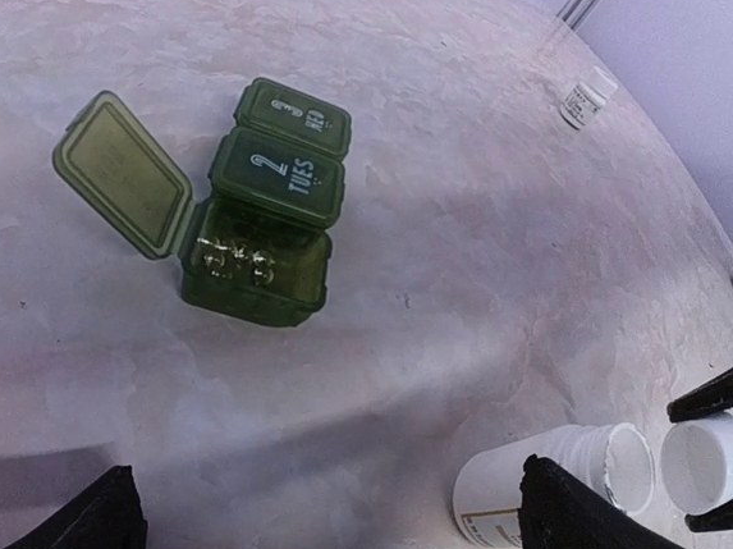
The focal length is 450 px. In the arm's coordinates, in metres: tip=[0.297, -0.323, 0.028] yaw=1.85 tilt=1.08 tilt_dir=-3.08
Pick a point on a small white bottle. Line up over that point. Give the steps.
Small white bottle: pixel (592, 92)
Going straight down, the gripper lands at: (298, 499)
Gap right in the picture ≈ 0.222 m
Gap up in the picture ≈ 0.266 m
Picture right, in the arm's axes = (cos(yaw), sin(yaw)) = (cos(1.85), sin(1.85)) = (-0.276, 0.961)
Picture up, in the arm's axes = (-sin(yaw), cos(yaw)) = (-0.961, -0.276)
Move = gap right · picture right + gap up · picture up = 0.222 · (-0.276, 0.961) + 0.266 · (-0.961, -0.276) = (-0.317, 0.140) m
Goal = tip + move = (0.297, -0.323) + (-0.317, 0.140) = (-0.020, -0.183) m
Distance to move = √((-0.317)² + 0.140²) = 0.347 m
Lined up before moving (within 0.02 m)? 0.347 ≥ 0.02, so no
